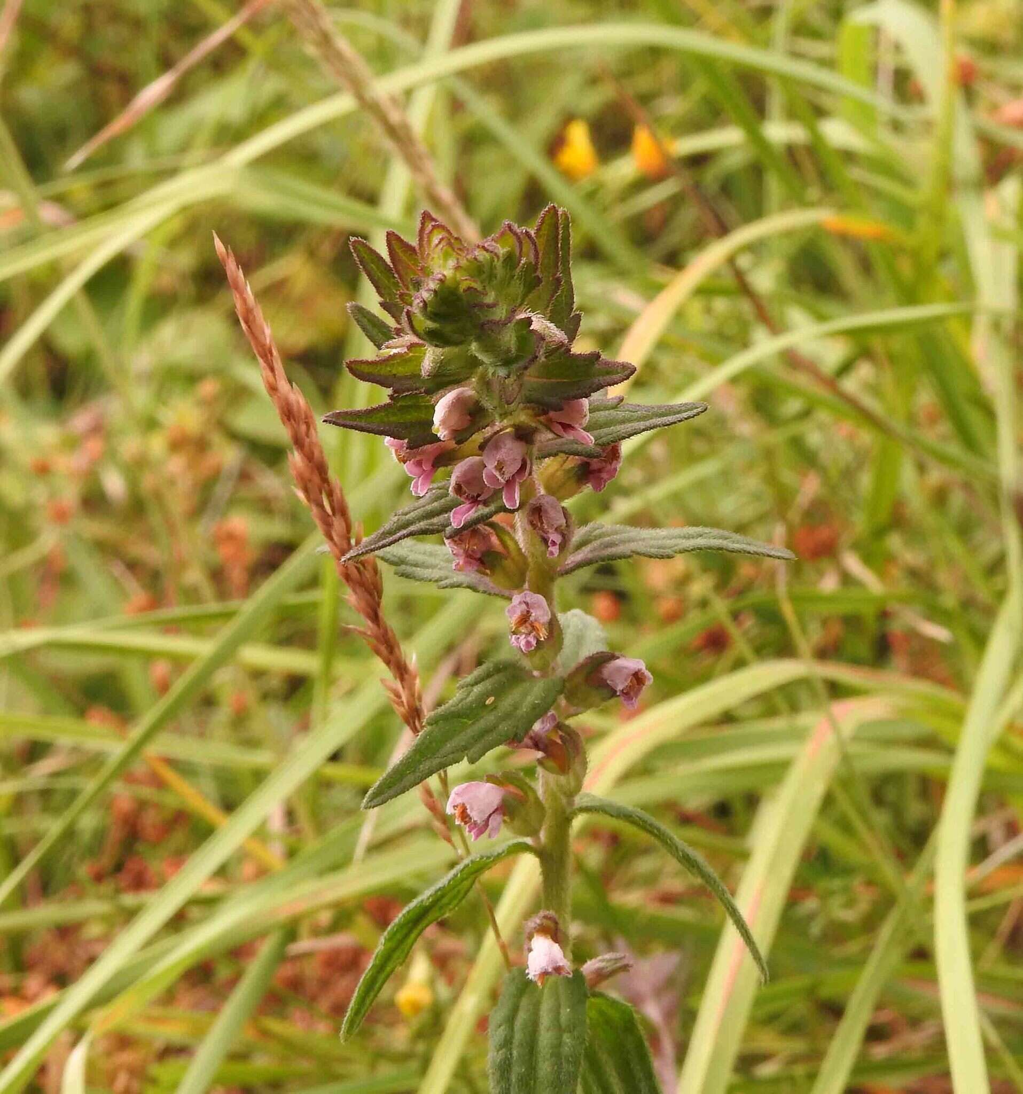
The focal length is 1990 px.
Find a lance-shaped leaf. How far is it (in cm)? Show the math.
Position in the image: (656, 544)
Endpoints: (574, 544), (788, 551)
Apparent size = sqrt((788 - 574)^2 + (551 - 544)^2) = 214 px
Physical size ≈ 2.2 cm
Distance = focal length * physical size / apparent size = 1990 * 2.2 / 214 = 20.5 cm
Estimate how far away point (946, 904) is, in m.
0.27
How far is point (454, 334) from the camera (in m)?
0.20
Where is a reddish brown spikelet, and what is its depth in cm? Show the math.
Position in the image: (323, 497)
Endpoints: (218, 239), (419, 728)
Apparent size = sqrt((419 - 218)^2 + (728 - 239)^2) = 529 px
Physical size ≈ 6.3 cm
Distance = focal length * physical size / apparent size = 1990 * 6.3 / 529 = 23.7 cm
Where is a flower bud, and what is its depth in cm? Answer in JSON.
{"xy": [605, 680], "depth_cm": 21.7}
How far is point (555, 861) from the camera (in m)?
0.22
